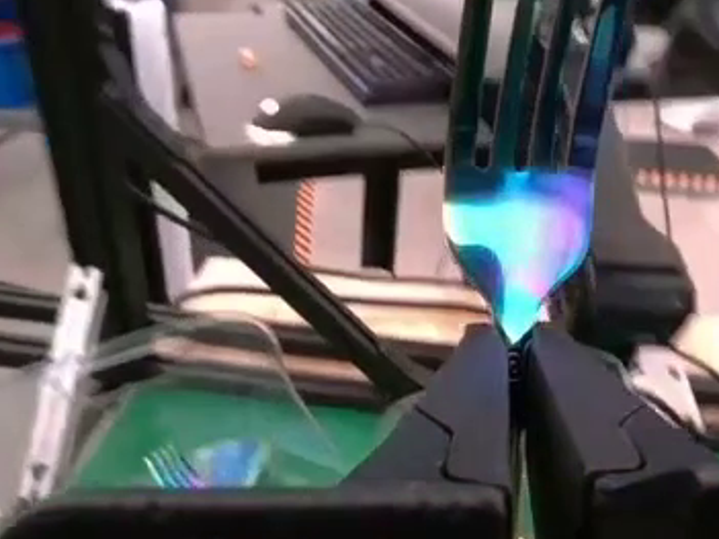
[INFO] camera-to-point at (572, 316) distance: 0.447 m
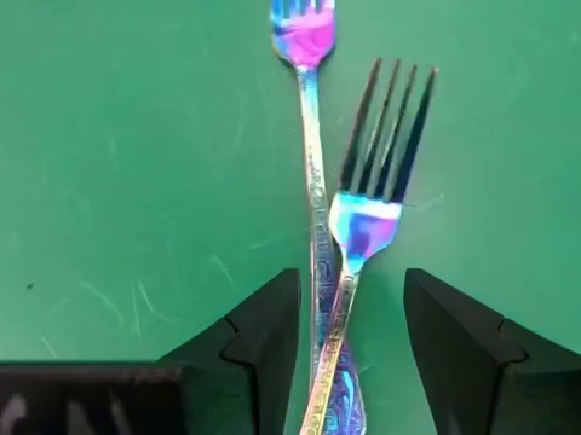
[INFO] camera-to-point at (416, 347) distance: 0.092 m
